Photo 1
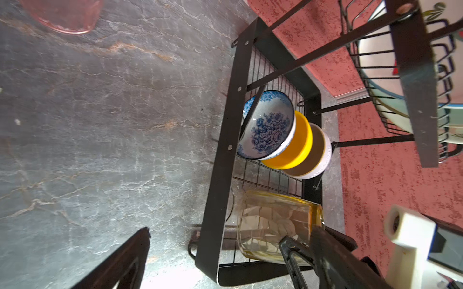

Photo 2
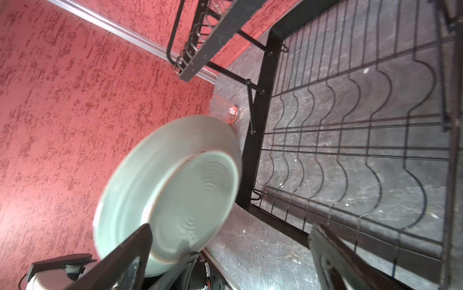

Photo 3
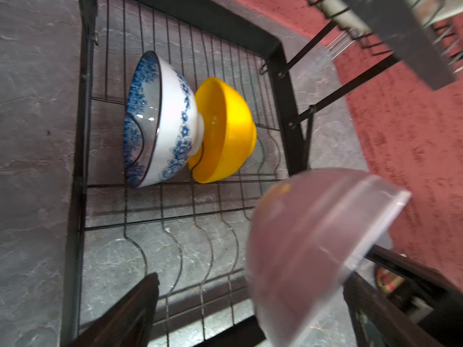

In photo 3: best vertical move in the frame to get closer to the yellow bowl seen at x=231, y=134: up
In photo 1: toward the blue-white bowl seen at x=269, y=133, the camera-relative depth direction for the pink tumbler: farther
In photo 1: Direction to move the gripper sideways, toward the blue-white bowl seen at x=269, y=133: right.
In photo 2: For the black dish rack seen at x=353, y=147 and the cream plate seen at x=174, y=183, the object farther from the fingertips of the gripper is the black dish rack.
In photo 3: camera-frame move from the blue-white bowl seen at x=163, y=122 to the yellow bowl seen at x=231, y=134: 4.5 centimetres right, 0.1 centimetres down and 4.1 centimetres forward
